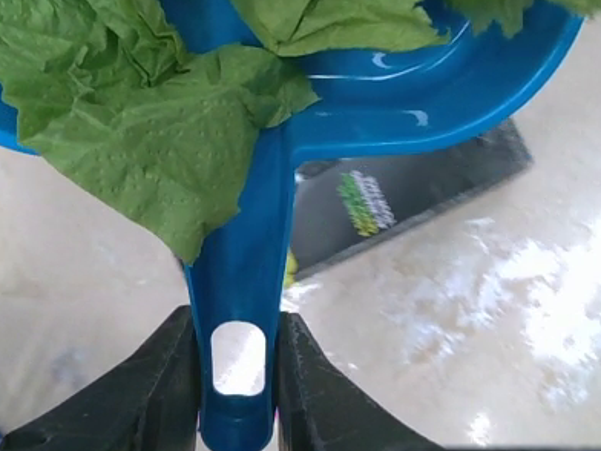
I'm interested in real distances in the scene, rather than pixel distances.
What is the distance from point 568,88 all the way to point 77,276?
33.1cm

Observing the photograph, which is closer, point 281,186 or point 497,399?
point 281,186

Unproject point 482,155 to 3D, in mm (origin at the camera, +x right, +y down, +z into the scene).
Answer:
(92, -36, 308)

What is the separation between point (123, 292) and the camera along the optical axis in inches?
15.55

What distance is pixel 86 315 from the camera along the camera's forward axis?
0.399 m

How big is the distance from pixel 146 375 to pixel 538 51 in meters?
0.083

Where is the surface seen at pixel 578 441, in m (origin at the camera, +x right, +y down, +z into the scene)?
(0.161, 0.125, 0.352)

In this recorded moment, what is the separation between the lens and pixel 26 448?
0.065 metres

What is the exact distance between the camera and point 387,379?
0.368 m

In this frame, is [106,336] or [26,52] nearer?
[26,52]

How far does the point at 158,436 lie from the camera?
8.4 cm

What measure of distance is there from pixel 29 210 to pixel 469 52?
0.366 m

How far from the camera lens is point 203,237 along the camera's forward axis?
98 mm

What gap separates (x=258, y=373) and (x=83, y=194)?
0.309 m

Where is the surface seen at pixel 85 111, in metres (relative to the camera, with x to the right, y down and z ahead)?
(-0.033, -0.017, 0.089)

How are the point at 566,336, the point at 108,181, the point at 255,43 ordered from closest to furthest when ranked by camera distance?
the point at 108,181 → the point at 255,43 → the point at 566,336

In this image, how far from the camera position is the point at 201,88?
0.317 feet

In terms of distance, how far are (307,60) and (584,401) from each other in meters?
0.314

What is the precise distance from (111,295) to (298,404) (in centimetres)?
33.5

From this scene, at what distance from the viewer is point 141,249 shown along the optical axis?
1.289 ft

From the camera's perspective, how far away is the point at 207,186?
95 mm

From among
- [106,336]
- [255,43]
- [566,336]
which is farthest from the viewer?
[106,336]

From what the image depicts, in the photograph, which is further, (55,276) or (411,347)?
(55,276)
